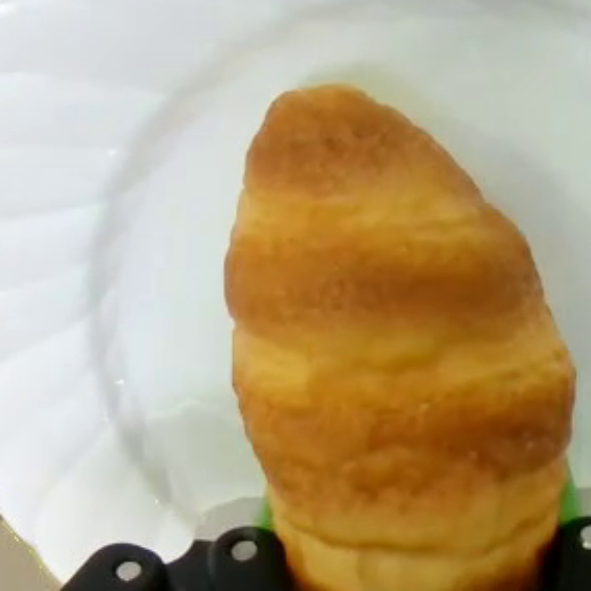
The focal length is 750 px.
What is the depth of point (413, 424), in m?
0.098
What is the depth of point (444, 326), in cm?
10.1
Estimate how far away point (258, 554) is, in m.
0.101
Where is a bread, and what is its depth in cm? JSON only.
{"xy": [407, 374], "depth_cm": 10.0}
